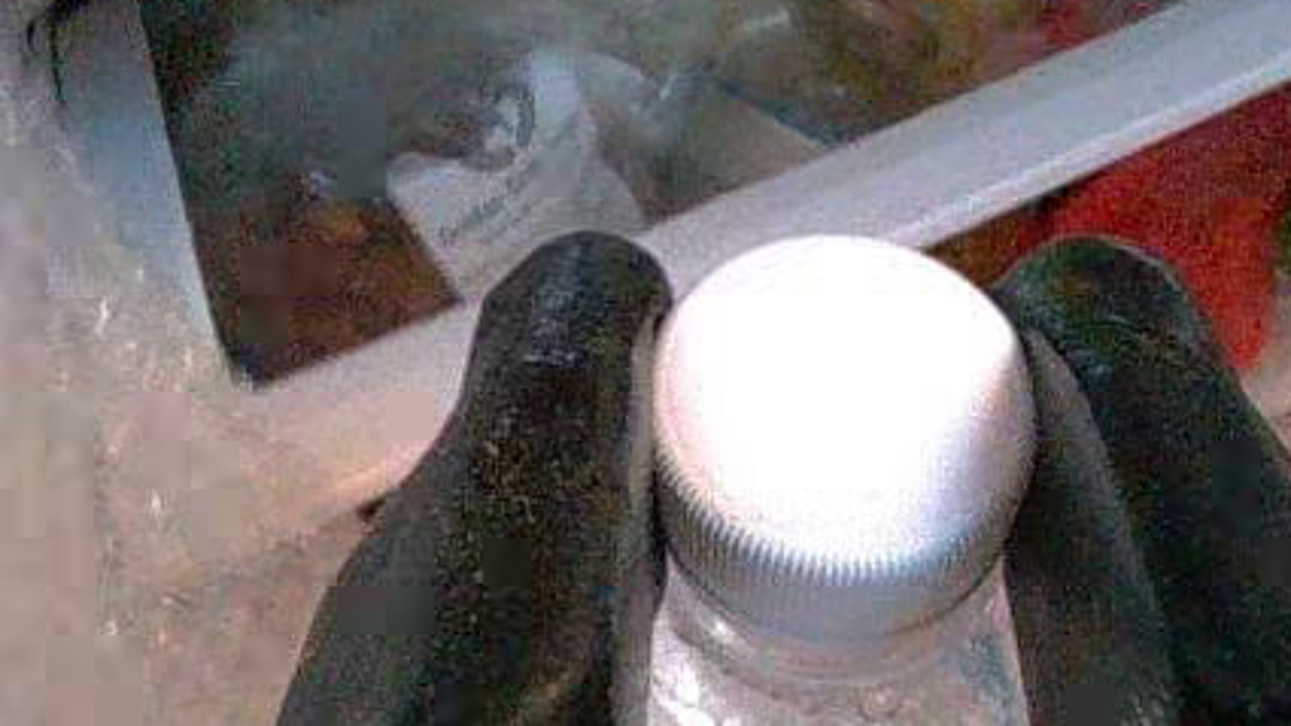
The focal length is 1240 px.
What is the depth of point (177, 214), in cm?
31.9
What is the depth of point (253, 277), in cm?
33.3
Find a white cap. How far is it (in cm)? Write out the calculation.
Position in the image: (842, 420)
Edges: (842, 238), (842, 639)
Size in pixels = 639 - 238 = 401 px
Actual size ≈ 2.8 cm
Depth = focal length × actual size / size in pixels = 1240 × 2.8 / 401 = 8.7 cm
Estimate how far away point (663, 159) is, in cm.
42.6
